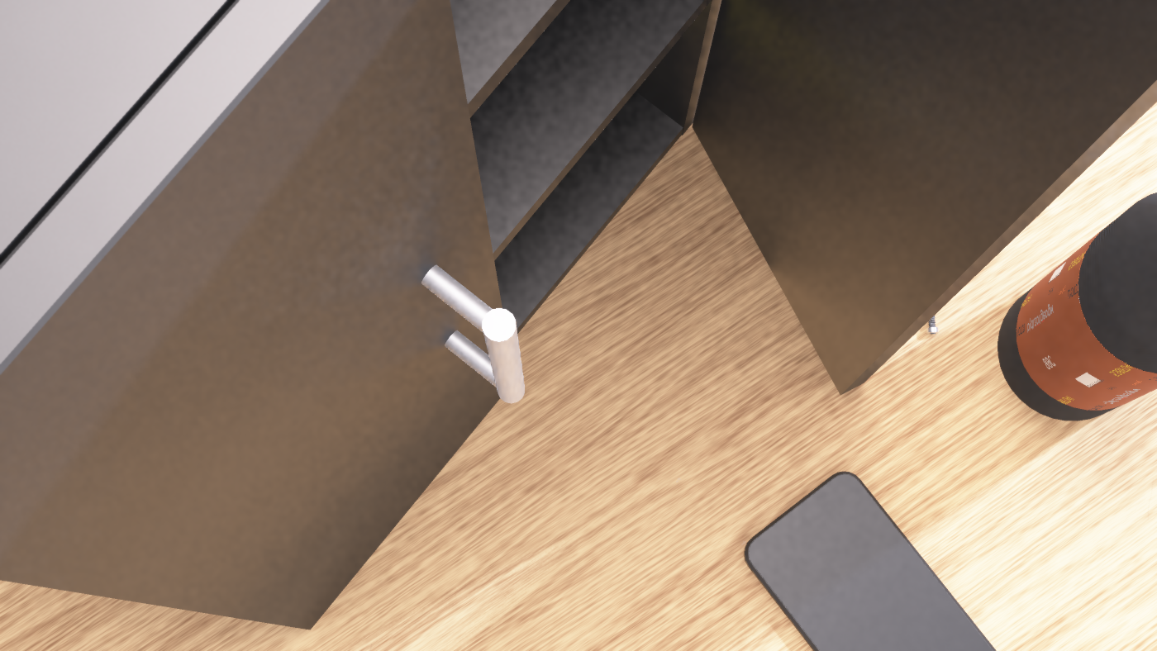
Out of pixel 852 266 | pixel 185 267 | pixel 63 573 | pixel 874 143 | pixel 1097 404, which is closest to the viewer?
pixel 185 267

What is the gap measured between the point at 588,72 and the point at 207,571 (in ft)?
0.905

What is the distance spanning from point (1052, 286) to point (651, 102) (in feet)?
0.779

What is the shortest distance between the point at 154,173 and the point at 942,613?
65.4 centimetres

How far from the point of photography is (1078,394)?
863mm

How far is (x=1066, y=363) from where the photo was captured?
32.98 inches

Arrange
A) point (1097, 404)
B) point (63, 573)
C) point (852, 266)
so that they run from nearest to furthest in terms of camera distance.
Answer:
1. point (63, 573)
2. point (852, 266)
3. point (1097, 404)

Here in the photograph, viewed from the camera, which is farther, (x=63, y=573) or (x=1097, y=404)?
(x=1097, y=404)

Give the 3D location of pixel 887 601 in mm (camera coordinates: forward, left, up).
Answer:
(903, -158, -142)

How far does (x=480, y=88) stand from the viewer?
1.768 ft

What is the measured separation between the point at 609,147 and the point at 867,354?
19.6 cm

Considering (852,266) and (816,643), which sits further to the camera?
(816,643)

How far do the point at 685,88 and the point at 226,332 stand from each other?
49.7 centimetres

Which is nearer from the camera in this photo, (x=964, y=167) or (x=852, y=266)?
(x=964, y=167)

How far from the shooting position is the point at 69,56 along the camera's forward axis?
335 millimetres

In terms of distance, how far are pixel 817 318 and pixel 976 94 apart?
0.352 meters

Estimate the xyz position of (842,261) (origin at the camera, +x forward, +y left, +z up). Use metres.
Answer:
(0.795, -0.119, 0.029)

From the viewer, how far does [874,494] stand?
921mm

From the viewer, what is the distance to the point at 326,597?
873 mm

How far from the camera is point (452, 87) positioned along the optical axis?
451 mm

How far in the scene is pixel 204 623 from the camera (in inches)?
35.66

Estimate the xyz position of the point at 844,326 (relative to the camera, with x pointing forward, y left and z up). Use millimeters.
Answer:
(850, -128, -1)

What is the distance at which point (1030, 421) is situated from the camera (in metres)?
0.929
